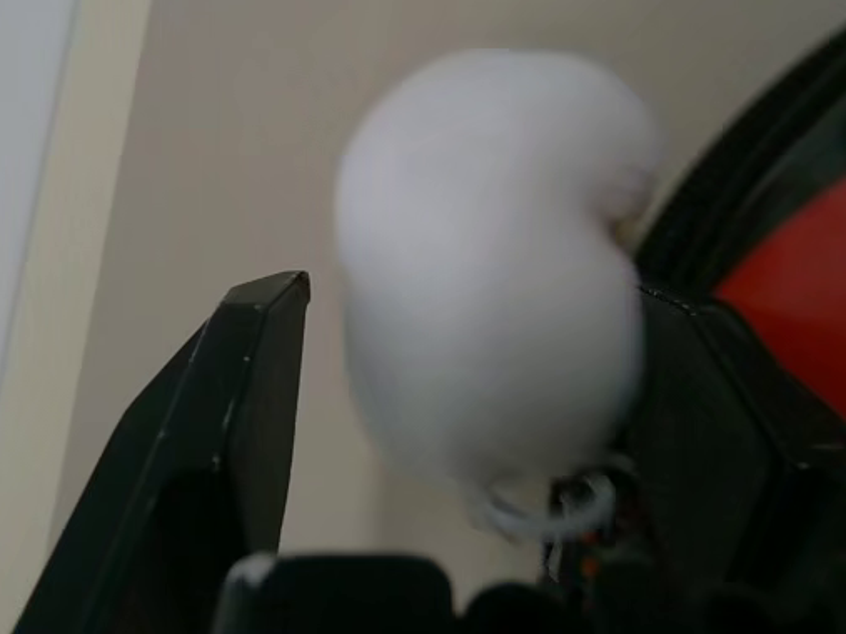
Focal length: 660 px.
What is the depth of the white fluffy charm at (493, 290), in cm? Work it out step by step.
True size ≈ 3.7 cm
Edges: (347, 278), (637, 303)
Apparent size = √((637 − 347)² + (303 − 278)²) = 291 px
Depth = focal length × true size ÷ apparent size = 660 × 3.7 ÷ 291 = 8.4 cm
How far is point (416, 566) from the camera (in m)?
0.058
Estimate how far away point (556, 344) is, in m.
0.079
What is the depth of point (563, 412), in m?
0.081
